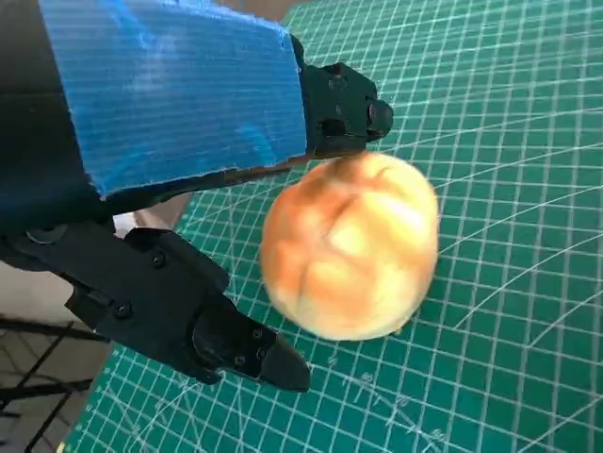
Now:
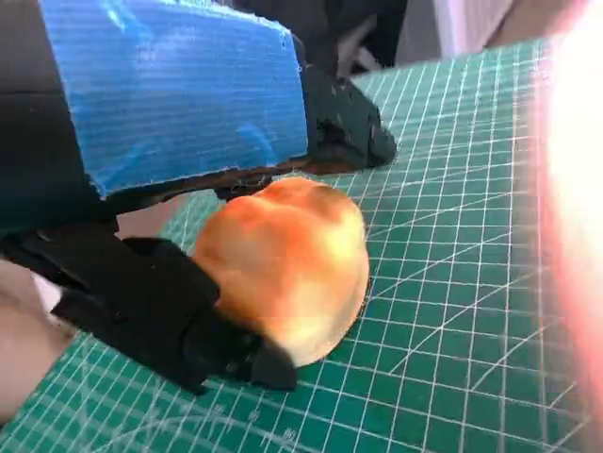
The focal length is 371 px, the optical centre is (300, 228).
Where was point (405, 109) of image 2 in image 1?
[455, 35]
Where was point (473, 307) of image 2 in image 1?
[532, 269]
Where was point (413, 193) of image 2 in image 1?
[469, 144]
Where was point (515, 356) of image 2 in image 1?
[572, 317]
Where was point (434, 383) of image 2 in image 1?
[496, 339]
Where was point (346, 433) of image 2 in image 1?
[418, 378]
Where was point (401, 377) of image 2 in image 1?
[466, 332]
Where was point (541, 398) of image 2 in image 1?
[594, 355]
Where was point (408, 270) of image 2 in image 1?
[467, 229]
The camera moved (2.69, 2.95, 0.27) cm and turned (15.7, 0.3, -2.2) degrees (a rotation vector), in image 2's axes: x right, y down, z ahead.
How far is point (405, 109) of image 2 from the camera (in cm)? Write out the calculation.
Same point in image 1: (455, 35)
Lens distortion: small
Corrected for the turn = (455, 35) rotated by (-15.7, -0.3, 2.2) degrees = (443, 156)
Shift in y = 156 − 109 = 47 px
Pixels from centre = 156 − 228 = -72 px
Depth = (focal length × move down − pixels from centre × move ahead) / shift = (371 × 2.95 − (-72) × 0.27) / 47 = (1094.45 − (-19.44)) / 47 = 1113.89 / 47 = 23.7 cm
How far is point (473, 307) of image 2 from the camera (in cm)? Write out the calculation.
Same point in image 1: (532, 269)
Lens distortion: small
Corrected for the turn = (532, 269) rotated by (-15.7, -0.3, 2.2) degrees = (543, 387)
Shift in y = 387 − 307 = 80 px
Pixels from centre = 387 − 228 = 159 px
Depth = (focal length × move down − pixels from centre × move ahead) / shift = (371 × 2.95 − 159 × 0.27) / 80 = (1094.45 − 42.93) / 80 = 1051.52 / 80 = 13.1 cm
